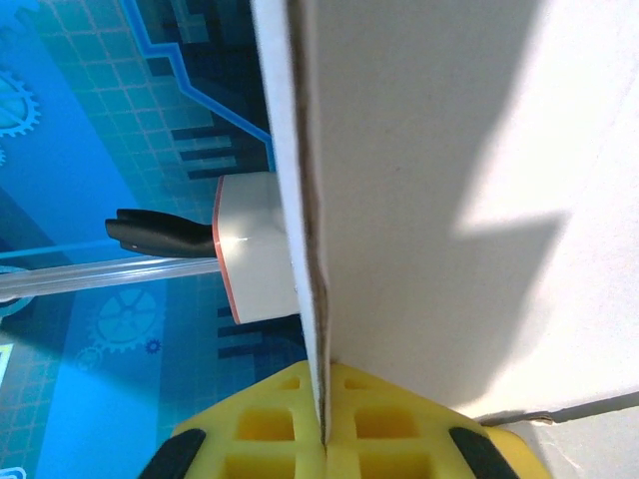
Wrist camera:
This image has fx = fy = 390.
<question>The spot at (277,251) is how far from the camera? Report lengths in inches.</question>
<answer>14.1 inches</answer>
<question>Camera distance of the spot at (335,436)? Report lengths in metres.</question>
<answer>0.063 metres</answer>
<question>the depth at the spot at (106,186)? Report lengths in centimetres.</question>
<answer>66.0 centimetres</answer>
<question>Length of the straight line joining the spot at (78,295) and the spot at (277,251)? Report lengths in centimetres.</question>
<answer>65.6 centimetres</answer>
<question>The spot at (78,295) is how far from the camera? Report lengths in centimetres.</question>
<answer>80.8 centimetres</answer>
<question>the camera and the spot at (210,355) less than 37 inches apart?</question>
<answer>Yes</answer>
